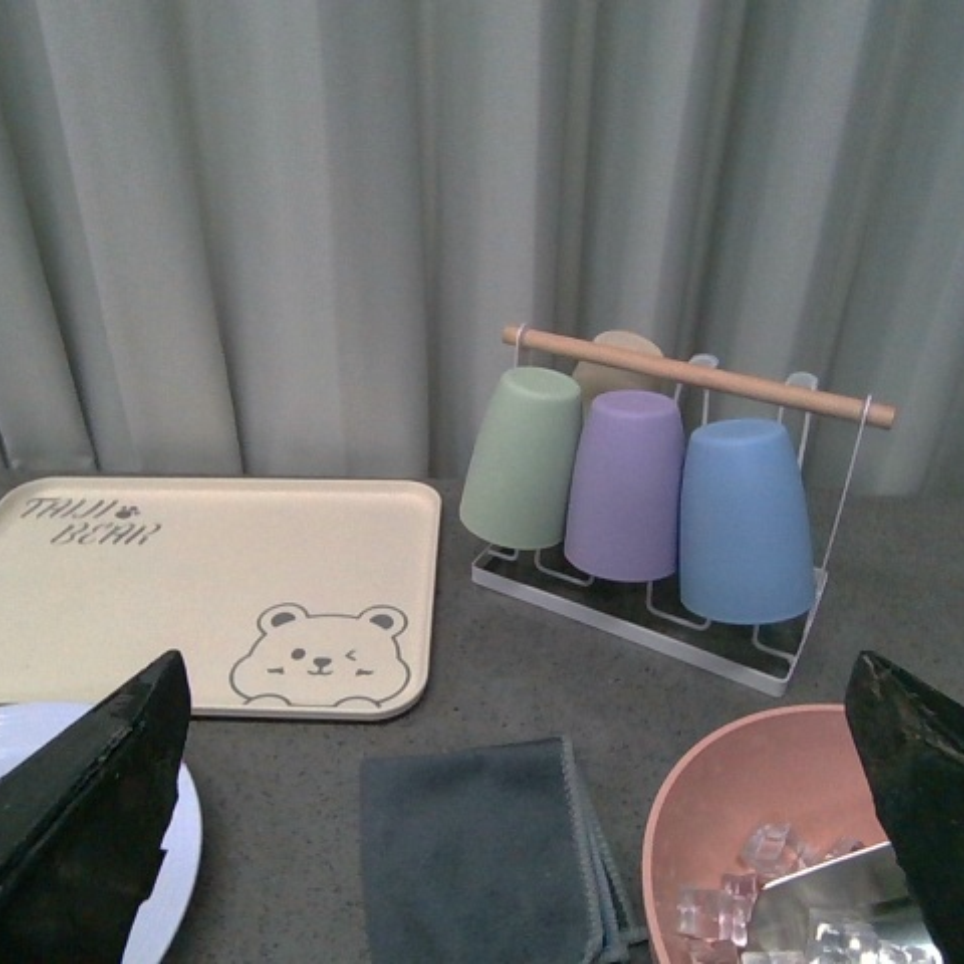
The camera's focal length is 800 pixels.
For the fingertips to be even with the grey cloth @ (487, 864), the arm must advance 17.0 cm.
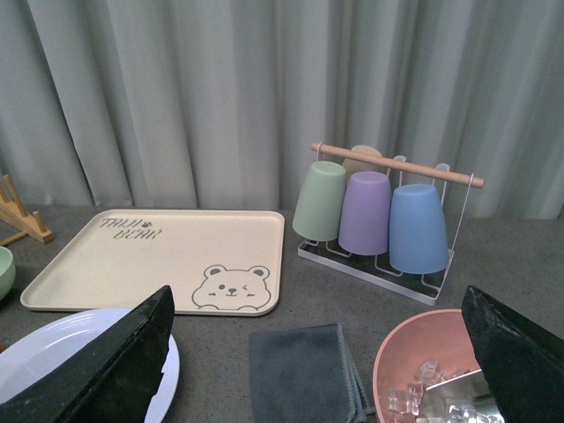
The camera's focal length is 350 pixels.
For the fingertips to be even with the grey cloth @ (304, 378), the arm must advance 17.2 cm.
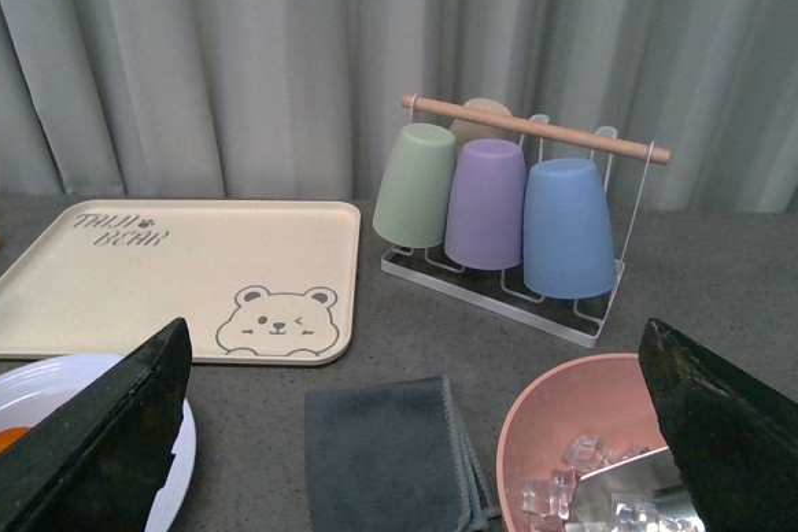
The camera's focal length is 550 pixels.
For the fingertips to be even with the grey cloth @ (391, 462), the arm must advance 17.1 cm.
